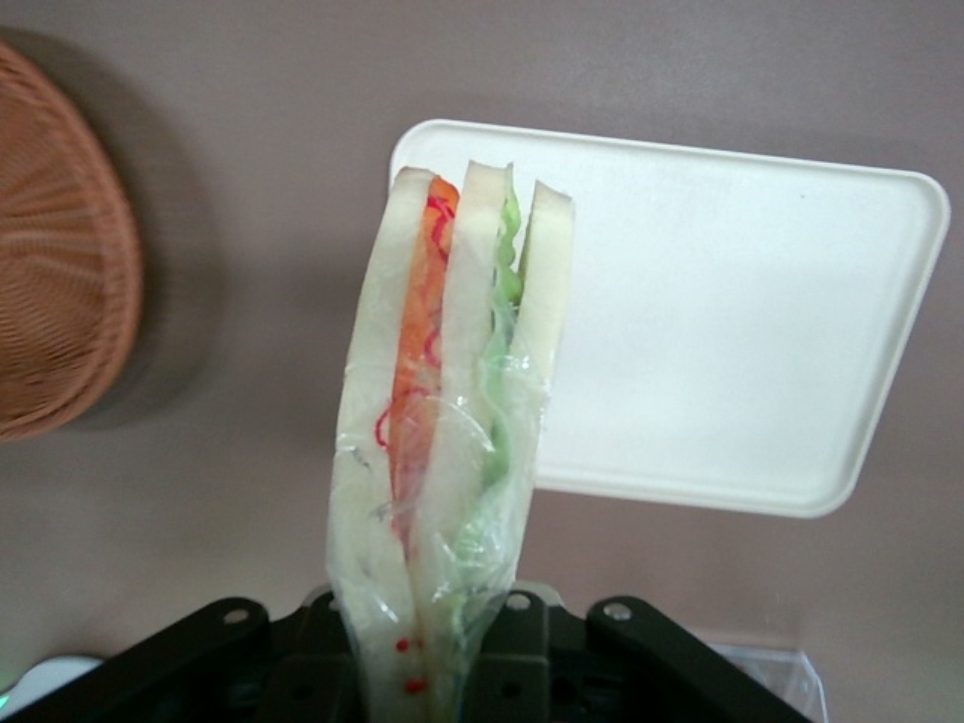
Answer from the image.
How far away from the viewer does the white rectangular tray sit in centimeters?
42.9 cm
